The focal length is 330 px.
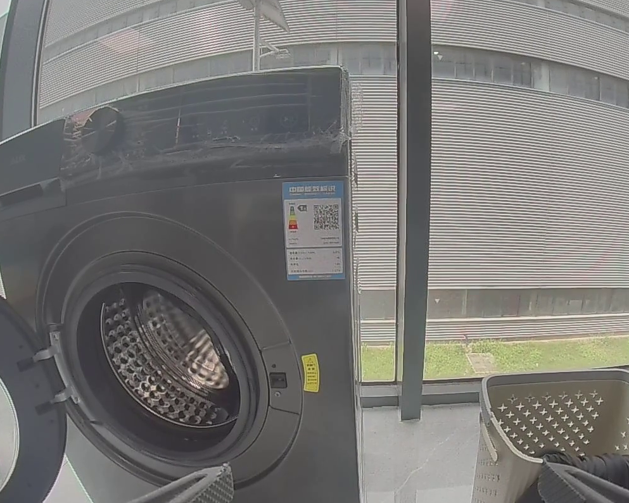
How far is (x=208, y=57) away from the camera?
0.998 meters

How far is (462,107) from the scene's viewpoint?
2.916 feet

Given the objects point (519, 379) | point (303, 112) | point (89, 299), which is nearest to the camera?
point (303, 112)

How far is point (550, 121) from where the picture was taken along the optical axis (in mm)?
844

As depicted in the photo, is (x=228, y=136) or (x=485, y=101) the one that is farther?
(x=485, y=101)

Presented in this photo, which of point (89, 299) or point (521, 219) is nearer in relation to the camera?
point (89, 299)

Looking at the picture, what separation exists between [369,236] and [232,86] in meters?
0.690

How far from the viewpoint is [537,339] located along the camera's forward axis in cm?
97.1

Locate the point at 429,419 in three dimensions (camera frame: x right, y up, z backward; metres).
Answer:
(0.363, -0.543, -0.930)

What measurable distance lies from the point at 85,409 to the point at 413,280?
31.61 inches

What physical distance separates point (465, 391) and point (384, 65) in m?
1.084

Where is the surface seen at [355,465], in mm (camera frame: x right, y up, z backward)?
(51, -311, -414)

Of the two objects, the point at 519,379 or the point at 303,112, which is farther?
the point at 519,379

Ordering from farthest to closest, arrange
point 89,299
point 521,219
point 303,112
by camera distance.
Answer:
point 521,219 > point 89,299 > point 303,112

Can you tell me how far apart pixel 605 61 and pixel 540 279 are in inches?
31.59

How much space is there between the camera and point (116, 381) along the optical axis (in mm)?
532

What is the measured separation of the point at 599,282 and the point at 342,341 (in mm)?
1099

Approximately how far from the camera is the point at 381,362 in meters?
1.048

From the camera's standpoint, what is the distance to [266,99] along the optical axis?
0.350 m

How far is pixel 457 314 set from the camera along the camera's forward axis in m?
1.004

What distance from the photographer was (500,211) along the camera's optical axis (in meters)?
0.923

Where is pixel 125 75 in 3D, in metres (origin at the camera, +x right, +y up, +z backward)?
(-0.674, 0.626, -1.055)

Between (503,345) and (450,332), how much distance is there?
0.702 ft
